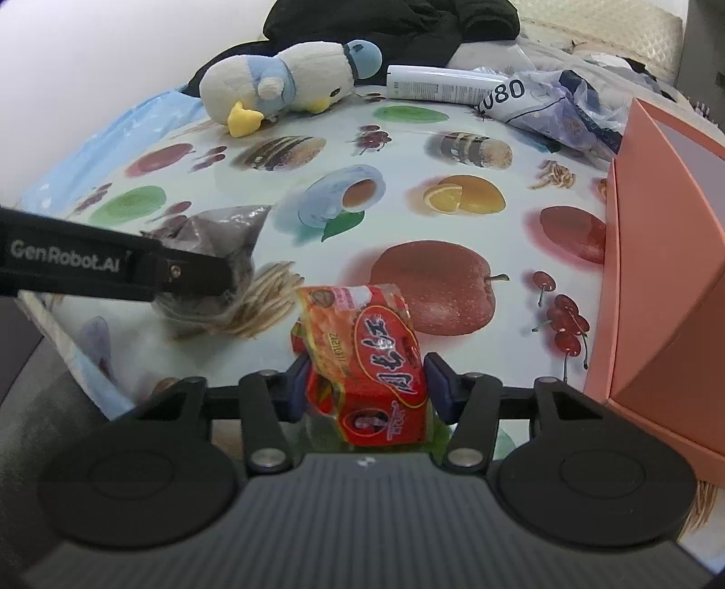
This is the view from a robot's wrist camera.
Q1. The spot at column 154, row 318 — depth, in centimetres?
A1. About 19.1 cm.

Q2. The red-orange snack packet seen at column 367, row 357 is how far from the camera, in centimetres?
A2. About 12.3 cm.

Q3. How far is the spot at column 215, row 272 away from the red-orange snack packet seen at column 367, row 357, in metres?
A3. About 0.083 m.

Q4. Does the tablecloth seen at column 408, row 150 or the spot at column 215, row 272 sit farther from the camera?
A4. The tablecloth seen at column 408, row 150.

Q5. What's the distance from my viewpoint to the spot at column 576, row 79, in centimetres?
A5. About 32.7 cm.

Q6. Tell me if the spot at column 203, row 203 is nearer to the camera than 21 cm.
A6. No.

